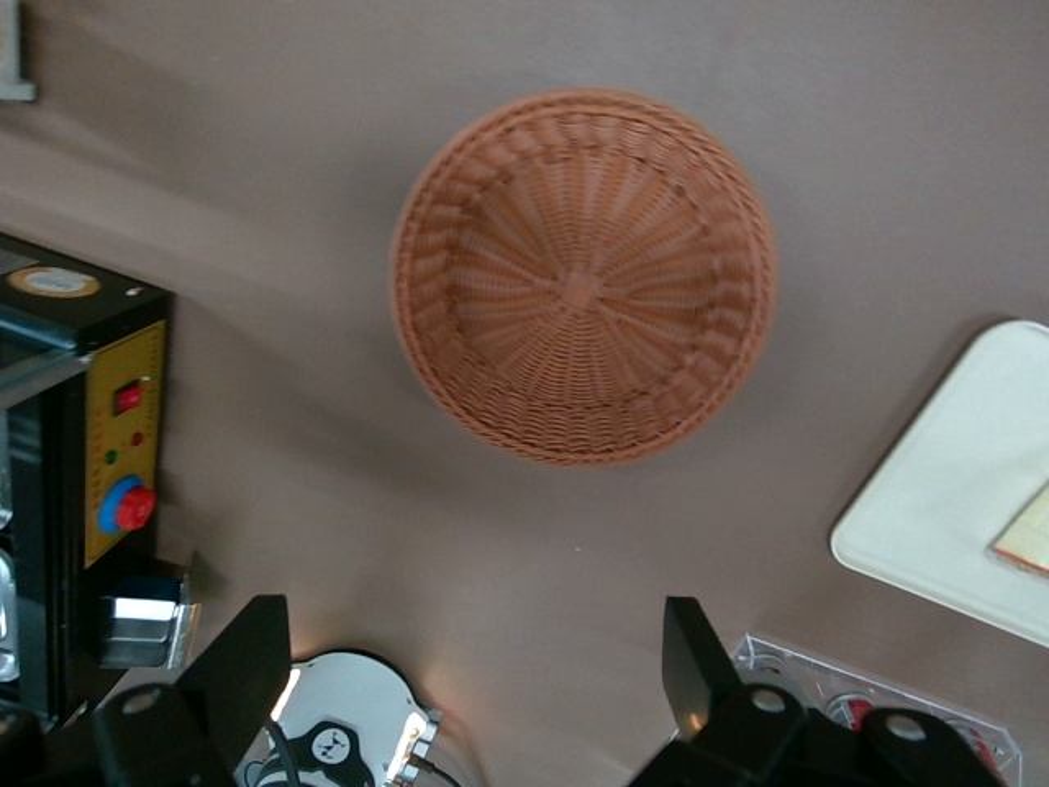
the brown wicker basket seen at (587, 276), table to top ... 2.2 inches
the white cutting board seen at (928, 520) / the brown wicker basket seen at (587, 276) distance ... 15.5 inches
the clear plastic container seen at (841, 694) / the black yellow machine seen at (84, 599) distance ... 31.0 inches
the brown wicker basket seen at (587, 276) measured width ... 11.3 inches
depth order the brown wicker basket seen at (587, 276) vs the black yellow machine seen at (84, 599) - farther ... The black yellow machine
